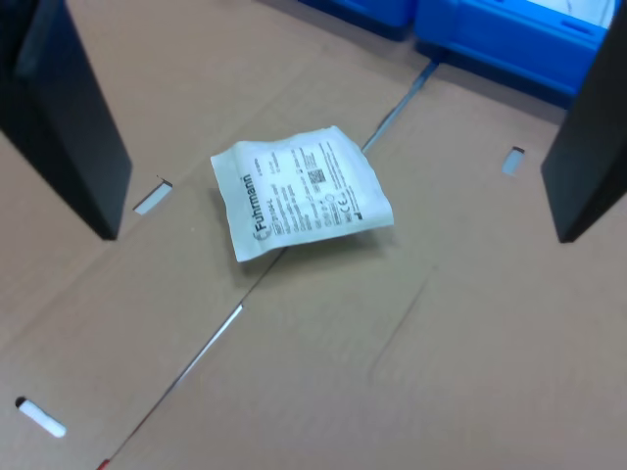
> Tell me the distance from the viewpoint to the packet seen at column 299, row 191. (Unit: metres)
About 0.322m.
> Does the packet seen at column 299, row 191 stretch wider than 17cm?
No.
